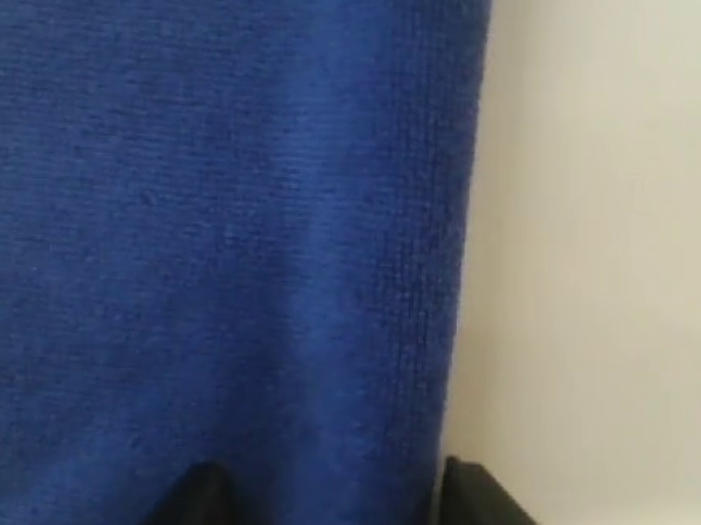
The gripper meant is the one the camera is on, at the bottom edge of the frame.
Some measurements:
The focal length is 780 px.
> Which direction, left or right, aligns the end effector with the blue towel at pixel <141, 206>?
For the blue towel at pixel <141, 206>, it's left.
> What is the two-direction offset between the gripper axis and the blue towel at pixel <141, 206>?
Go 29 millimetres to the left and 46 millimetres up.
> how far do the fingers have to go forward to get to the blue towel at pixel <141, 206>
13 millimetres more.
